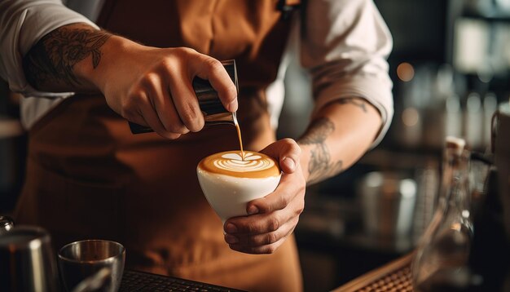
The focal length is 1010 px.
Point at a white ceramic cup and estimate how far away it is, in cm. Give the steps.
Position in the image: (236, 181)
Edge pixels: (202, 190), (279, 169)
Apparent size = sqrt((279 - 202)^2 + (190 - 169)^2) = 80 px
Real size ≈ 9.0 cm
Depth = focal length * real size / apparent size = 1010 * 9.0 / 80 = 113.6 cm
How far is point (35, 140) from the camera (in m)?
1.508
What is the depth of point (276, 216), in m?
1.169
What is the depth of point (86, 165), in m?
1.447
